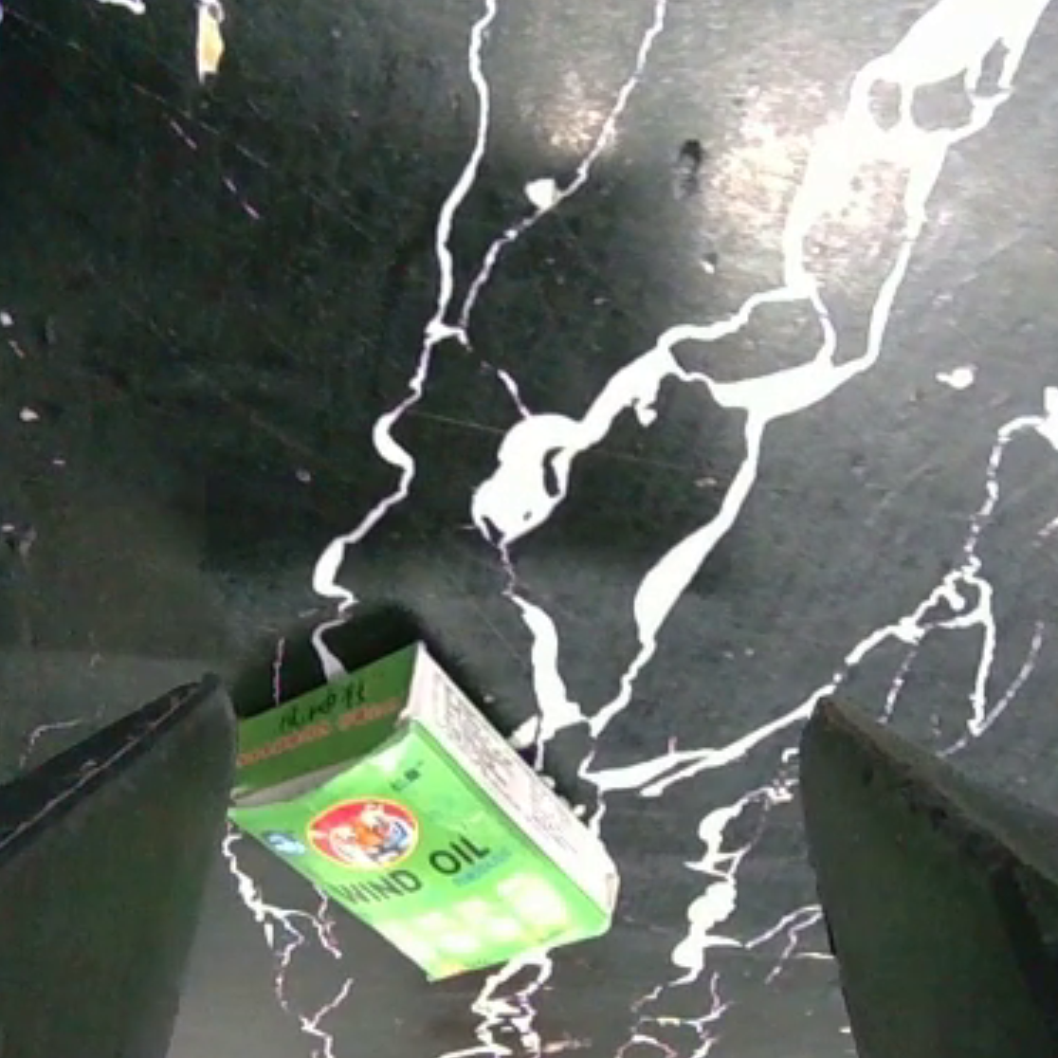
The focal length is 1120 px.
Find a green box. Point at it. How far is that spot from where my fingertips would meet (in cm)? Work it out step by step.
Where the fingertips would meet: at (509, 710), depth: about 14.9 cm
Green box: at (382, 786), depth: about 14.8 cm
Forward = object depth - fingertip depth = 14.8 - 14.9 = -0.1 cm
Right of the fingertips: about -1.7 cm
Down from the fingertips: about 1.0 cm
Distance = sqrt(forward^2 + right^2 + down^2) = sqrt((-0.1)^2 + (-1.7)^2 + 1.0^2) = 2.0 cm
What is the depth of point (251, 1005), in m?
0.219
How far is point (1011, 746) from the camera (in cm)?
19.6
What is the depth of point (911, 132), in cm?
12.2
